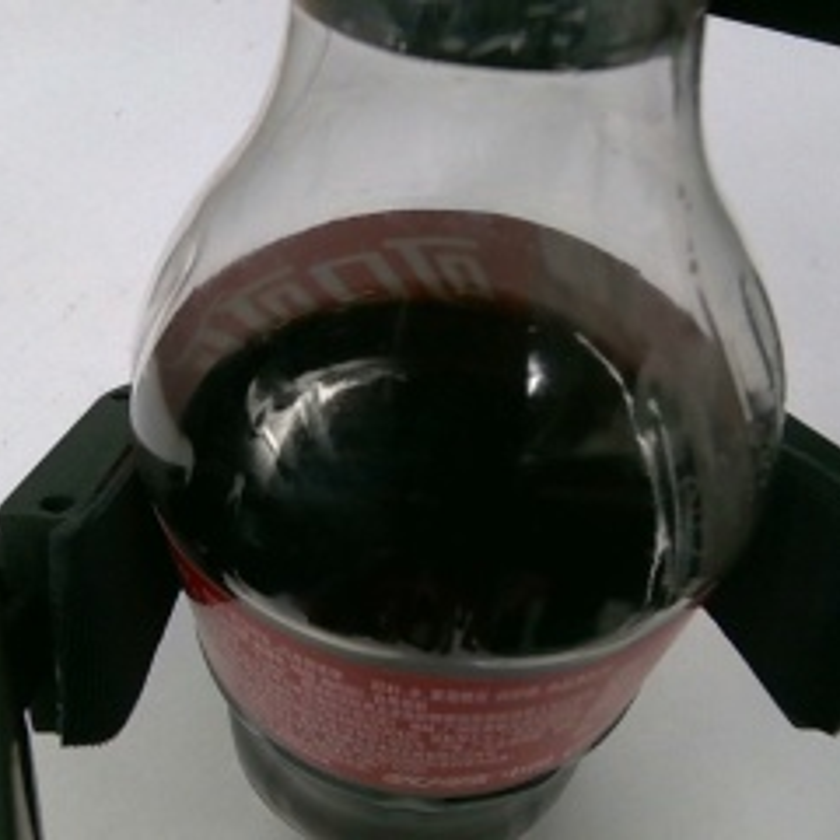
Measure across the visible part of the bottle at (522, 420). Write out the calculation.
Physical span ≈ 6.4 cm
Edge pixels: (134, 420), (778, 420)
Span in the image = 778 − 134 = 644 px
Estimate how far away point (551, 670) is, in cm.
6.7
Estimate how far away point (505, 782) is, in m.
0.09
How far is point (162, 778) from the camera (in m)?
0.16
